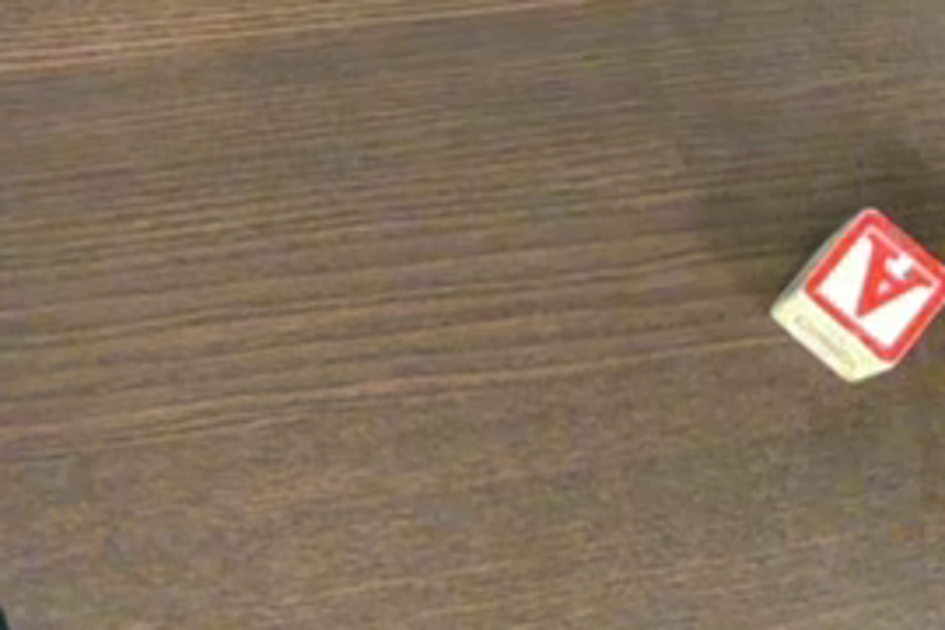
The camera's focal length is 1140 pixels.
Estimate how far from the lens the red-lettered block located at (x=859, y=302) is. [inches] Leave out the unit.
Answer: 11.0
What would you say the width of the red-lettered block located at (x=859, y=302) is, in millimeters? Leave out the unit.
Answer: 39
